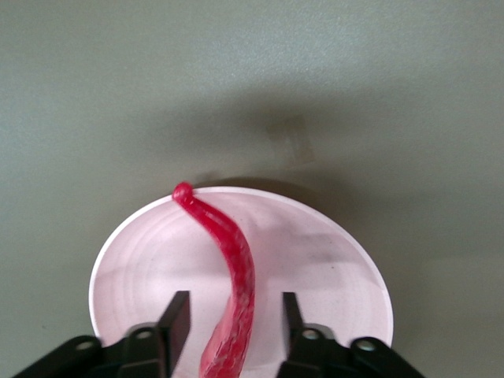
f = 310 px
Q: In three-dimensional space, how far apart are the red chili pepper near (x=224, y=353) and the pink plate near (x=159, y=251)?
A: 7.8 cm
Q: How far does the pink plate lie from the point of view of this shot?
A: 20.8 cm
